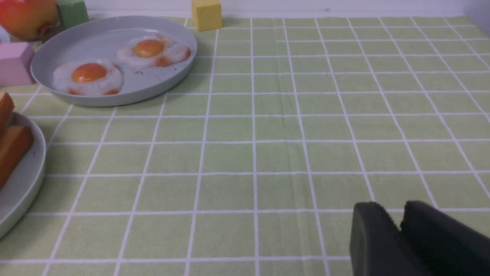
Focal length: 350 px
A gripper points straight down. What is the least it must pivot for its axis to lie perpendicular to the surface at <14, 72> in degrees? 90°
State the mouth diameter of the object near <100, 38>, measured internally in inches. 7 inches
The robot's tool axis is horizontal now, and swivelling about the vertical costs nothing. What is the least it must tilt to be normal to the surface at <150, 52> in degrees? 83°
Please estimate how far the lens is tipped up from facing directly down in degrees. 47°
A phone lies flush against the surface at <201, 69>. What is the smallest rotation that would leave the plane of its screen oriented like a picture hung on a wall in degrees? 90°
